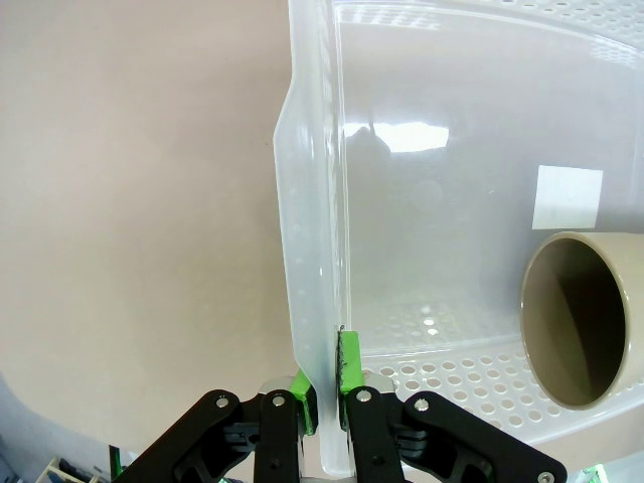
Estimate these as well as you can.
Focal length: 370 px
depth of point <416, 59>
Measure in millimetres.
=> 168 millimeters
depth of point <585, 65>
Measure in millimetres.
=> 156 millimeters
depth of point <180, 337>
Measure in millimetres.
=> 248 millimeters
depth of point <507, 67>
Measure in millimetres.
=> 163 millimeters
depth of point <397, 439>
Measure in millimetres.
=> 94 millimeters
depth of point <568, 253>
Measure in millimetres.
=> 187 millimeters
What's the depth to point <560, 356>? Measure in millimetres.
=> 178 millimeters
